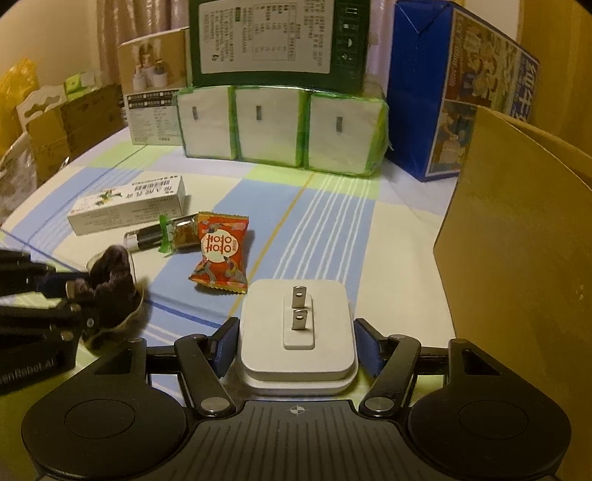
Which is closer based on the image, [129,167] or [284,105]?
[284,105]

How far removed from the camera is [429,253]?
221 millimetres

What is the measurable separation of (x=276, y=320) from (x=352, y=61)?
25.4 cm

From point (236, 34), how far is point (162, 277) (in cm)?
25.9

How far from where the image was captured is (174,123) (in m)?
0.361

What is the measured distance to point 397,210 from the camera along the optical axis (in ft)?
0.878

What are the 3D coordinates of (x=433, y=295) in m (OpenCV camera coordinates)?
(0.102, 0.039, 0.188)

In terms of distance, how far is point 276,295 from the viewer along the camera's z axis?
0.134 metres

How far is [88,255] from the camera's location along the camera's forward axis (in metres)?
0.209

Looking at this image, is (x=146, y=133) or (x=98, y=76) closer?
(x=146, y=133)

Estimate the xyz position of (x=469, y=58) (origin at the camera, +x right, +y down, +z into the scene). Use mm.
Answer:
(196, -211, 224)

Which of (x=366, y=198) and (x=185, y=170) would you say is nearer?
(x=366, y=198)

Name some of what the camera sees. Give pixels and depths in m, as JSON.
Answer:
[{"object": "white plug charger", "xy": [298, 357], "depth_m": 0.111}]

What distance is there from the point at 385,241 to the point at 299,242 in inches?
2.92

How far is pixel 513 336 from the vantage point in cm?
9.6

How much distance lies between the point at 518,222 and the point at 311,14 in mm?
259

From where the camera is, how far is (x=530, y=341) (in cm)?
8.3

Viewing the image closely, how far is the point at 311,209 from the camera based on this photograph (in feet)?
0.864
